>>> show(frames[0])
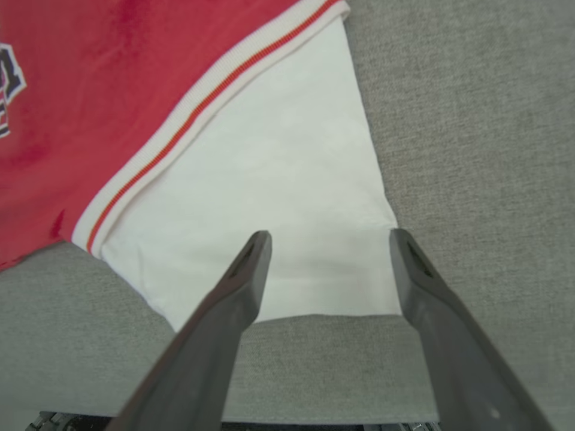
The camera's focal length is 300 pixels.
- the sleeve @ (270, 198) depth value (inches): 5.2
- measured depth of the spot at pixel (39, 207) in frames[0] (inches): 6.6
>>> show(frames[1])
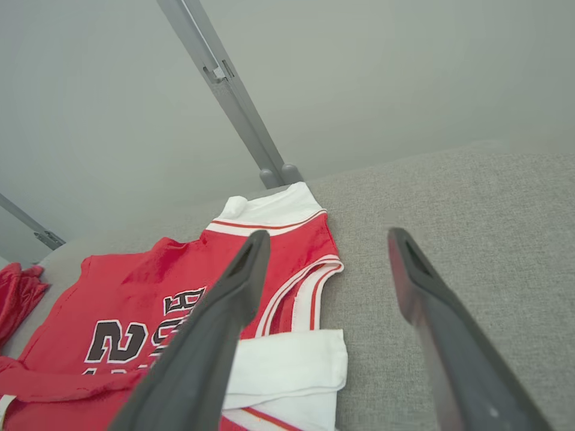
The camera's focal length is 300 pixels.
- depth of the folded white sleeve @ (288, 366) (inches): 8.1
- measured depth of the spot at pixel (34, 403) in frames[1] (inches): 12.1
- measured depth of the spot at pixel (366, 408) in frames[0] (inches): 5.1
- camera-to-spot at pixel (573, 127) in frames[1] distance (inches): 11.5
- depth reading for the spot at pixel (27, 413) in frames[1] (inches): 11.9
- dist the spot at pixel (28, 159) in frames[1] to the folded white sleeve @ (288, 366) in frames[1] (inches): 44.5
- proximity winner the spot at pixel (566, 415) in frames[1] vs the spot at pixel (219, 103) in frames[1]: spot at pixel (566, 415) in frames[1]
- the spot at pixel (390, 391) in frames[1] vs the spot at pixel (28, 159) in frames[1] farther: spot at pixel (28, 159) in frames[1]
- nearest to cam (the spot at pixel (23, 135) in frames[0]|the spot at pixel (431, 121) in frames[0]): spot at pixel (431, 121) in frames[0]
